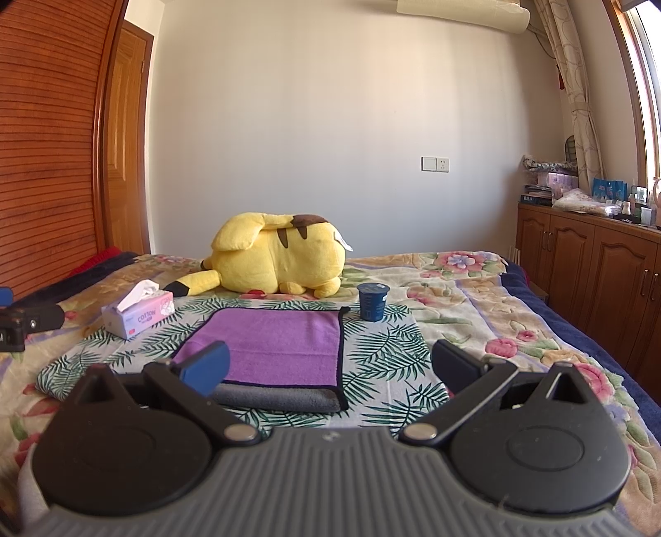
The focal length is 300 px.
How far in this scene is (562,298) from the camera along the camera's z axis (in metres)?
1.206

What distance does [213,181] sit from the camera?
1792 mm

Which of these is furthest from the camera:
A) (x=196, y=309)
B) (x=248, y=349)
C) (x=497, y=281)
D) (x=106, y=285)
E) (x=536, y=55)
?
(x=536, y=55)

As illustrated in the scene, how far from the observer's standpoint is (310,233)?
82.2cm

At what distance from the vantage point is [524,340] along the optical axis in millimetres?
535

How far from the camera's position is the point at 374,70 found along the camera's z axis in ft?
5.027

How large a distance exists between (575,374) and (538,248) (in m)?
1.781

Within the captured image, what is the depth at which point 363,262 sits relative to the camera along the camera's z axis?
1059mm

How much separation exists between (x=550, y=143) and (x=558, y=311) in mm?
1134

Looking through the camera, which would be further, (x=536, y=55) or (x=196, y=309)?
(x=536, y=55)

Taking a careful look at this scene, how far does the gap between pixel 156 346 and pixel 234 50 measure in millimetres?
1913

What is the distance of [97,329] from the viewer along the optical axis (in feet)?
1.789

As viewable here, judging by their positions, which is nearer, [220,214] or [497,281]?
[497,281]

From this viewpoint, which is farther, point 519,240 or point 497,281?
point 519,240

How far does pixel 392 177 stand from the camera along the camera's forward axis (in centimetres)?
171.0

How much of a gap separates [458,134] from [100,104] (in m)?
1.833

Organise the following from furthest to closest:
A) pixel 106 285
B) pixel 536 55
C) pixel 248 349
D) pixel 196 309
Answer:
pixel 536 55
pixel 106 285
pixel 196 309
pixel 248 349

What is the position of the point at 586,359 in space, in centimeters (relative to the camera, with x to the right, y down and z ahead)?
(49.2, 17.2, 42.0)

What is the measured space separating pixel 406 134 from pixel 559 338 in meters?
1.457

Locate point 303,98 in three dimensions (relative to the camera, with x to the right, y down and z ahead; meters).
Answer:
(-0.172, -1.023, 1.615)

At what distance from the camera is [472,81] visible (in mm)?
1488

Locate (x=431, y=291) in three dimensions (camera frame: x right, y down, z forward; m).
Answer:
(0.276, 0.060, 0.821)

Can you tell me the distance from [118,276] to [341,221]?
4.202 ft
